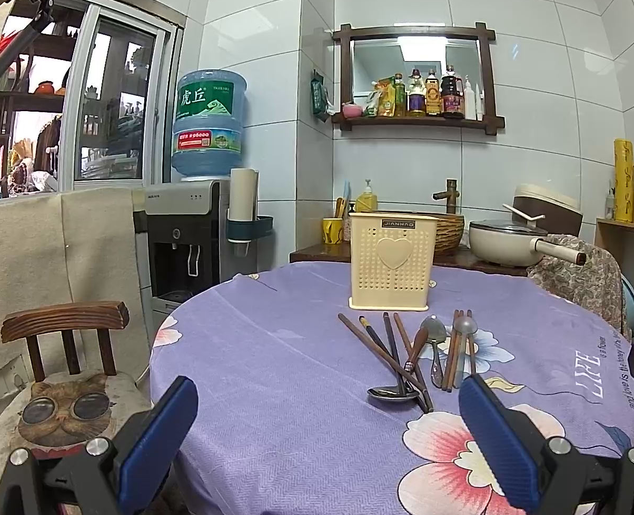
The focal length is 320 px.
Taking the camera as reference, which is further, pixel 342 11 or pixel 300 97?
pixel 342 11

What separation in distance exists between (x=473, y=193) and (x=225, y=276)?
1.07m

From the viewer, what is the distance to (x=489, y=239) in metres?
0.89

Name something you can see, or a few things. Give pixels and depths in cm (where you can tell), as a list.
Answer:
- cream perforated utensil holder (391, 260): 50.3 cm
- pot (511, 249): 84.9 cm
- water dispenser (190, 244)
- cat cushion (63, 407): 34.0 cm
- round table (274, 365): 33.5 cm

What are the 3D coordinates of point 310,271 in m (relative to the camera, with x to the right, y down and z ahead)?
(-0.014, 0.034, 0.756)

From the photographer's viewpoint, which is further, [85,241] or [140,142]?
[140,142]

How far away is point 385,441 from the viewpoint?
211mm

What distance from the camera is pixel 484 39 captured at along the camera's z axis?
1.09 metres

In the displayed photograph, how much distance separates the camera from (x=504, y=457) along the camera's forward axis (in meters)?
0.07

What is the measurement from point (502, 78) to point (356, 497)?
160.7 centimetres

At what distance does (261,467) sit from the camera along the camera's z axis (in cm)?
18.3

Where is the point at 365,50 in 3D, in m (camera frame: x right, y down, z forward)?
(0.228, -1.024, 1.348)

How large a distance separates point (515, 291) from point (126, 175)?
1283 mm

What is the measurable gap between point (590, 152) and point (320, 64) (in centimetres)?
129.8

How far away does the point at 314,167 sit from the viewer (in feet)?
4.22

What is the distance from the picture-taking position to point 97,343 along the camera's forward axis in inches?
34.47

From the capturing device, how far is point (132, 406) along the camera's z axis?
1.264 ft

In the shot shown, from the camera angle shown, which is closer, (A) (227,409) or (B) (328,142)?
(A) (227,409)
